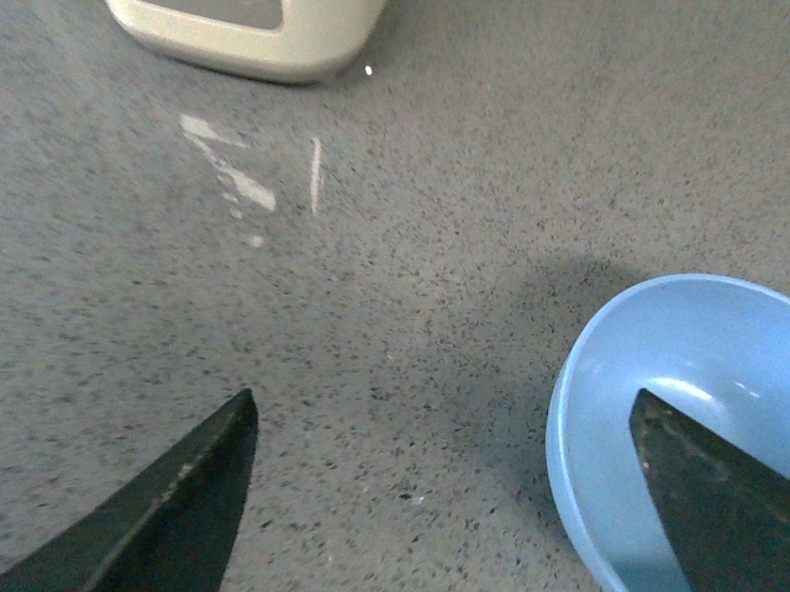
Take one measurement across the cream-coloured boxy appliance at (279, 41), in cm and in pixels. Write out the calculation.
True size: about 12.7 cm
Opposite edges: (140, 41), (365, 41)
Size in pixels = 365 - 140 = 225 px
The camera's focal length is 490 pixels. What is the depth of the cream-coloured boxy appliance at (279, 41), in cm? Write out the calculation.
Depth = focal length * true size / size in pixels = 490 * 12.7 / 225 = 27.7 cm
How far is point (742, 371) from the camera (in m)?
0.21
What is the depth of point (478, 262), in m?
0.25
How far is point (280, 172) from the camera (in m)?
0.26
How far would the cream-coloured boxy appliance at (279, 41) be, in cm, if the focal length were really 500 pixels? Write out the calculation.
Depth = focal length * true size / size in pixels = 500 * 12.7 / 225 = 28.2 cm
